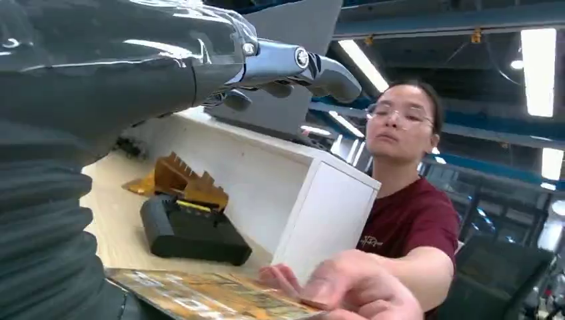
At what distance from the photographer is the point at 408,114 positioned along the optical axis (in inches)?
24.72

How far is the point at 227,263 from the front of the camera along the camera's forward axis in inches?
18.35

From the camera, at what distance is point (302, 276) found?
441mm
